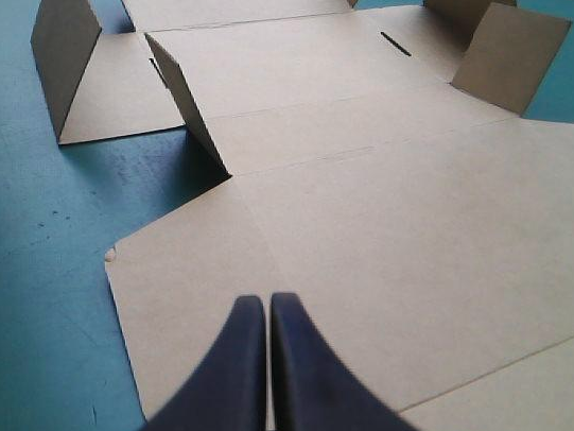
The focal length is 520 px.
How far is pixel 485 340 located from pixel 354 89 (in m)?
0.293

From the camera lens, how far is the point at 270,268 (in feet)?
1.127

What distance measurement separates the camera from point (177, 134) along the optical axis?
438 mm

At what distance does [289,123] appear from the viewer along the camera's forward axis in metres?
0.471

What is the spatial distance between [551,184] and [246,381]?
439 mm

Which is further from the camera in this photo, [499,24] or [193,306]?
[499,24]

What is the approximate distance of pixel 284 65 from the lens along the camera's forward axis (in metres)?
0.552

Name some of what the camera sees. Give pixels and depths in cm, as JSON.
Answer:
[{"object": "box", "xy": [372, 178], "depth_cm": 42.8}]

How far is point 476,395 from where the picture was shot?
298 millimetres

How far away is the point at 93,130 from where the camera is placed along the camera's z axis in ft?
1.405

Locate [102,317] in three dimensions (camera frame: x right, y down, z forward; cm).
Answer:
(-10.5, 5.9, 29.9)

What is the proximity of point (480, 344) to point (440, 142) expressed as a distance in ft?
0.697

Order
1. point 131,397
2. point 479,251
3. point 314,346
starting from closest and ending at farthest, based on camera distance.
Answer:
1. point 314,346
2. point 131,397
3. point 479,251

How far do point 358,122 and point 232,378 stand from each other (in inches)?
16.78

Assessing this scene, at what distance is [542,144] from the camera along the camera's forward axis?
0.499m

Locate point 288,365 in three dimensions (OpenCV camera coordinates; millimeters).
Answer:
(0, 24, 87)

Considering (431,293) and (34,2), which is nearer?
(431,293)

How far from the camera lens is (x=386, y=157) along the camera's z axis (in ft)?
1.482
